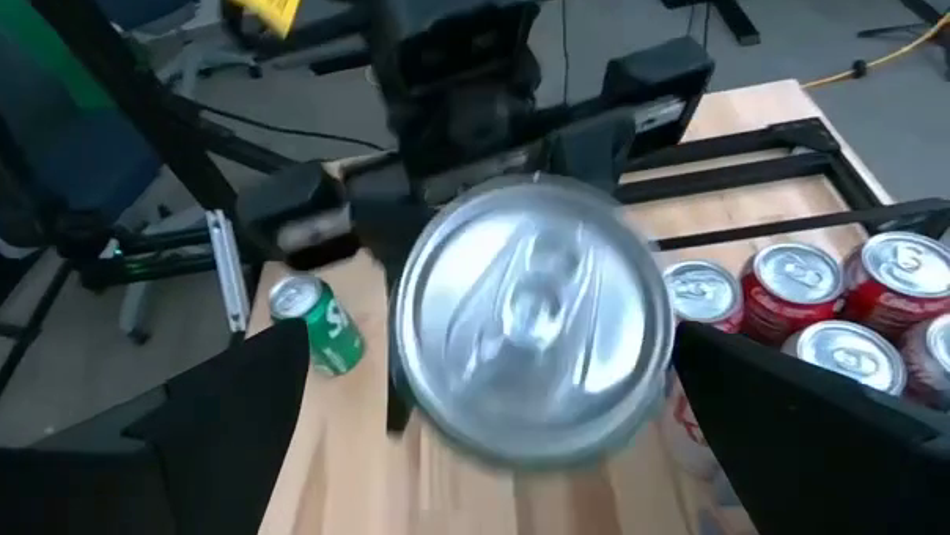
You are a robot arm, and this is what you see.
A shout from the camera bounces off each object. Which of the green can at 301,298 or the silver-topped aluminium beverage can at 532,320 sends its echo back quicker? the silver-topped aluminium beverage can
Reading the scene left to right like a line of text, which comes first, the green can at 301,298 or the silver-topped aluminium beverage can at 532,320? the green can
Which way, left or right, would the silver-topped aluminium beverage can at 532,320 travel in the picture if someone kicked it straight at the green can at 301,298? left
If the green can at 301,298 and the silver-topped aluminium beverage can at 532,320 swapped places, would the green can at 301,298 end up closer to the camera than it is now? yes
